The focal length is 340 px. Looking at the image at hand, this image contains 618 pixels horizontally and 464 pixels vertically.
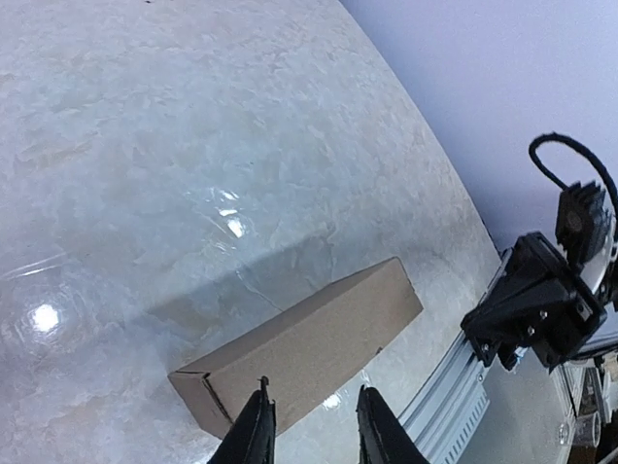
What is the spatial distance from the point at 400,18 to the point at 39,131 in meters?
0.715

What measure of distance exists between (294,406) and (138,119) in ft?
0.905

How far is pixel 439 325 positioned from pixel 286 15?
0.532 metres

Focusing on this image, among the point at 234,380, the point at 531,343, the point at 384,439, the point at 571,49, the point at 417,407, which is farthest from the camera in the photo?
the point at 571,49

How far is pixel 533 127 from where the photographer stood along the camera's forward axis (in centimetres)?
53.4

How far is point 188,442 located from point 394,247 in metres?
0.319

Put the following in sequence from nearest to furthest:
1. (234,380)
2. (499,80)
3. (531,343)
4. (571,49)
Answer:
(234,380), (531,343), (571,49), (499,80)

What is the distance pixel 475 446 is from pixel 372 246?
32.8 centimetres

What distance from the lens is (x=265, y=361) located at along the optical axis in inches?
7.01

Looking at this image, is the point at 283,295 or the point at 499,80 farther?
the point at 499,80

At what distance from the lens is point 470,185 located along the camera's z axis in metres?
0.669

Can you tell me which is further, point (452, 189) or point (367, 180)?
point (452, 189)

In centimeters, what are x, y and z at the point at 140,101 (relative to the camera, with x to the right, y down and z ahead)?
(-16.4, -12.6, 29.0)

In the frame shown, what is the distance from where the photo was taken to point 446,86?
63.2cm

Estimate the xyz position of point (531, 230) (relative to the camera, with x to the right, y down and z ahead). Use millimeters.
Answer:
(453, -4, 601)

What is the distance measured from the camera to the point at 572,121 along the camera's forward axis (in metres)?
0.474

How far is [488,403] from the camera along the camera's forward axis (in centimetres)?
42.6

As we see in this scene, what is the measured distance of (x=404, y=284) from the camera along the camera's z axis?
10.33 inches

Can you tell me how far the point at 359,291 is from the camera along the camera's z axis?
0.233m

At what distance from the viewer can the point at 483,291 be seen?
52.0 cm

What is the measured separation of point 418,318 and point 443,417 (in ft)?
0.443

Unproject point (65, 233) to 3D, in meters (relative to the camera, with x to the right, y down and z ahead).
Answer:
(-0.185, 0.001, 0.216)

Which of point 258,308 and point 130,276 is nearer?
point 130,276
